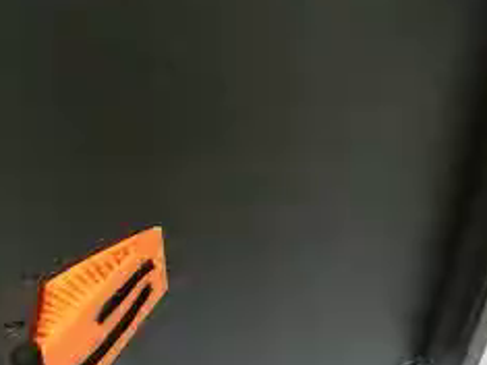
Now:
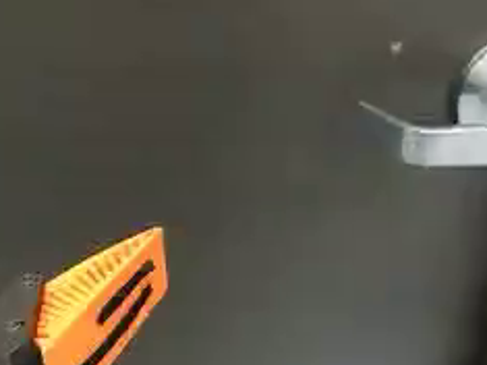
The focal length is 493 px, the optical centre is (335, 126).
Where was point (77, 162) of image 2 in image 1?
out of view
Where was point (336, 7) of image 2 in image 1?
out of view
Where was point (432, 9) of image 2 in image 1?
out of view
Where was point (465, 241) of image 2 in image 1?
out of view
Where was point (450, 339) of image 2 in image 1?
[464, 41]
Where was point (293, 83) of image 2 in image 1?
out of view
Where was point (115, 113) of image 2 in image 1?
out of view
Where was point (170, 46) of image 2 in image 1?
out of view
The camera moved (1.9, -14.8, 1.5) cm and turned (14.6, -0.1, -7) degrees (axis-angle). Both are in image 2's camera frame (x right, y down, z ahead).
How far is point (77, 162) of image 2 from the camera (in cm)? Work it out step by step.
In image 1: out of view, so can't triangulate
Depth by eye ≈ 32.0 cm
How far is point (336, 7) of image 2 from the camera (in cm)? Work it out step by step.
In image 1: out of view, so can't triangulate
Depth by eye ≈ 30.7 cm
